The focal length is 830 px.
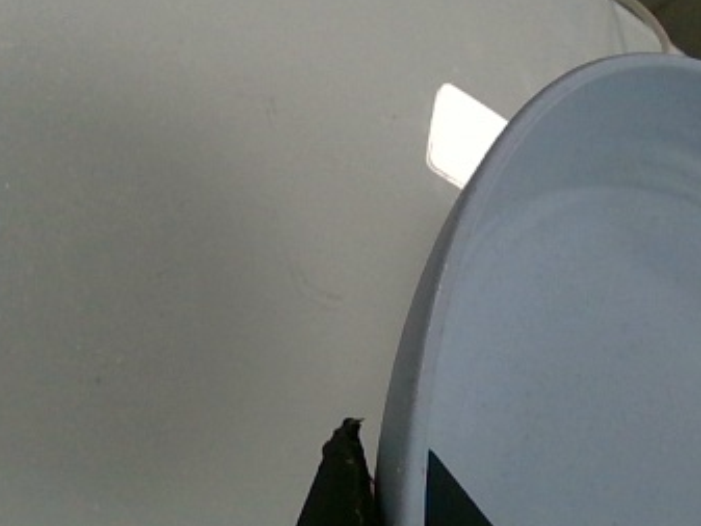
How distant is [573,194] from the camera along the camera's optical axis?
6.29 inches

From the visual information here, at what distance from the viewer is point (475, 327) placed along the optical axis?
13.6 centimetres

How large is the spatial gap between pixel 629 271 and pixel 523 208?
0.031 m

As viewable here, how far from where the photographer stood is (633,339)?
6.41 inches

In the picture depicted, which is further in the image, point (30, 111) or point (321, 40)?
point (321, 40)

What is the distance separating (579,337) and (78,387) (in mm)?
228

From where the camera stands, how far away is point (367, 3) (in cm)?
52.5

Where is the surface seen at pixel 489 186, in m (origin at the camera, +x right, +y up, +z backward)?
(0.018, 0.010, -0.111)

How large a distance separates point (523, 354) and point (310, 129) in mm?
328

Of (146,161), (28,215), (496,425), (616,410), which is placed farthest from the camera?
(146,161)

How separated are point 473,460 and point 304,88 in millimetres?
362

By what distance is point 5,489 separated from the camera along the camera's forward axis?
0.292m

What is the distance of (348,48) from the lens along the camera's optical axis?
497mm

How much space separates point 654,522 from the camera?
14.8 cm

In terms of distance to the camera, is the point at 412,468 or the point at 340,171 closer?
the point at 412,468

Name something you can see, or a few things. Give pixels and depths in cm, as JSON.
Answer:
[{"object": "plate", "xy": [693, 429], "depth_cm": 16.5}]

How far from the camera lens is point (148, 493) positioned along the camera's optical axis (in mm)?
325

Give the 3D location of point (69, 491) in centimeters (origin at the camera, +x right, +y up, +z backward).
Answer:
(-10.6, -8.6, -30.6)
